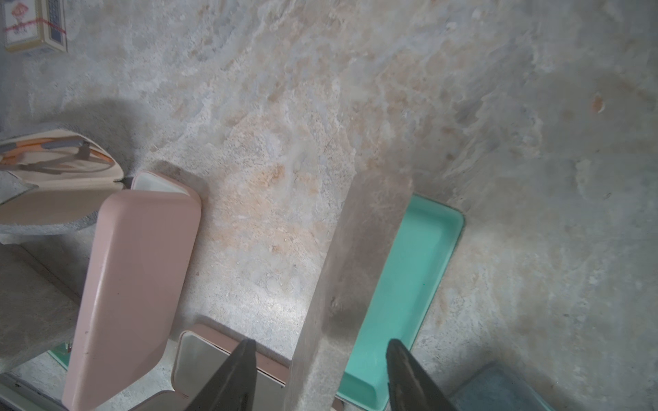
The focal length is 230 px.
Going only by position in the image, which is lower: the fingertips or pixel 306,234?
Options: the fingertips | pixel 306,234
the fingertips
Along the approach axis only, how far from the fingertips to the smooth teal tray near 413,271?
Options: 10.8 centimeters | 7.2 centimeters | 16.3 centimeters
7.2 centimeters
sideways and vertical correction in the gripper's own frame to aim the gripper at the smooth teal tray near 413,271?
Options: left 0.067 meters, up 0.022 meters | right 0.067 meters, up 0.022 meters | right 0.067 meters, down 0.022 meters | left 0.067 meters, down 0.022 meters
right 0.067 meters, down 0.022 meters
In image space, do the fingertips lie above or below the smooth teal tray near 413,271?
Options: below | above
below
